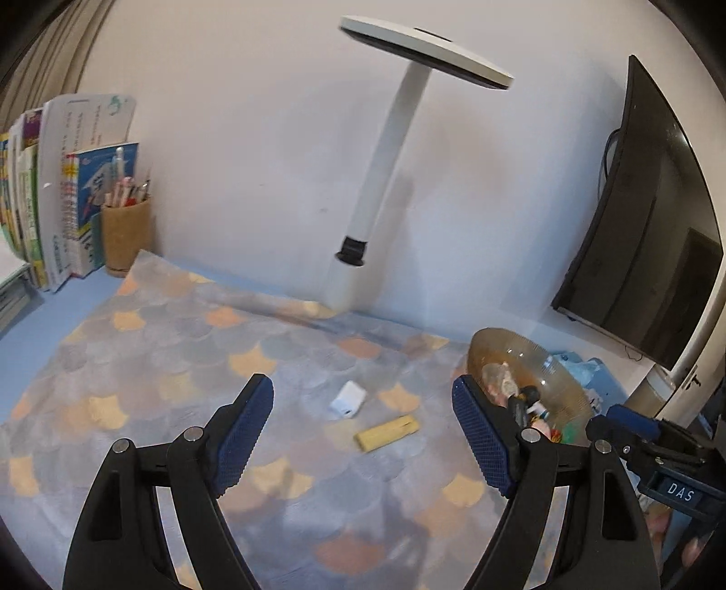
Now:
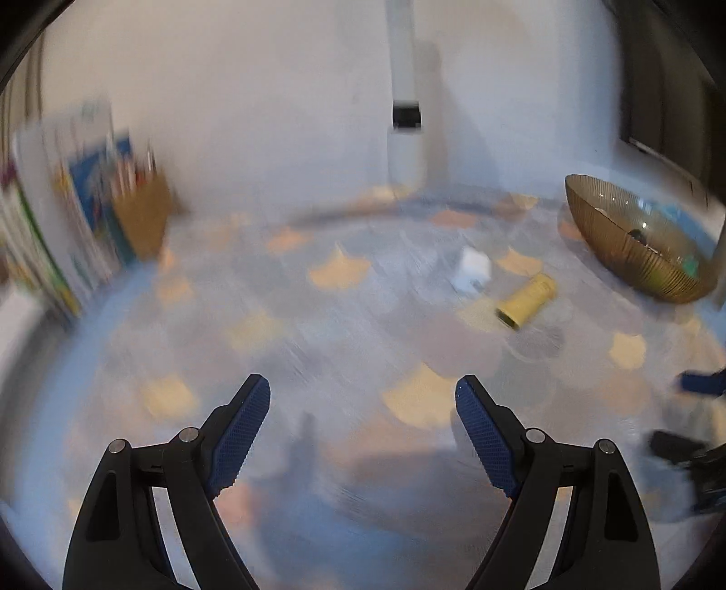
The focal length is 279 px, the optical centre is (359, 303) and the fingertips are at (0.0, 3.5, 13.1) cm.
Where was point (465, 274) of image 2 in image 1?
[341, 401]
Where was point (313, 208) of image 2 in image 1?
[253, 298]
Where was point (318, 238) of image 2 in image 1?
[248, 328]
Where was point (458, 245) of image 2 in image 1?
[349, 373]
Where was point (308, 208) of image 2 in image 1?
[249, 295]
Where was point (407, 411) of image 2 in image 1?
[266, 482]
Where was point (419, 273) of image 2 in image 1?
[308, 388]
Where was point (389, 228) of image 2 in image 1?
[304, 340]
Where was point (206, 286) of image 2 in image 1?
[152, 324]
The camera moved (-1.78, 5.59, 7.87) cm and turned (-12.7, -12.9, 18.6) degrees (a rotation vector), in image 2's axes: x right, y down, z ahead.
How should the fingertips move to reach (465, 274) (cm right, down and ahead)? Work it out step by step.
Same point in image 1: (341, 401)
Lens distortion: too large to triangulate
Depth ≈ 21.3 cm
Right of the camera ≈ 8.6 cm
Down from the camera ≈ -2.3 cm
Offset = (right, down, depth) - fingertips = (8.6, -2.3, 21.3) - (0.0, 3.5, 13.1) = (8.6, -5.8, 8.2) cm
Would the fingertips close on that exact spot? no
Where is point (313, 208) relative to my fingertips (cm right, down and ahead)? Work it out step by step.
Same point in image 1: (253, 298)
Lens distortion: too large to triangulate
Depth ≈ 30.8 cm
Right of the camera ≈ -5.3 cm
Down from the camera ≈ -11.0 cm
Offset = (right, down, depth) - fingertips = (-5.3, -11.0, 30.8) - (0.0, 3.5, 13.1) = (-5.3, -14.5, 17.7) cm
Would the fingertips close on that exact spot? no
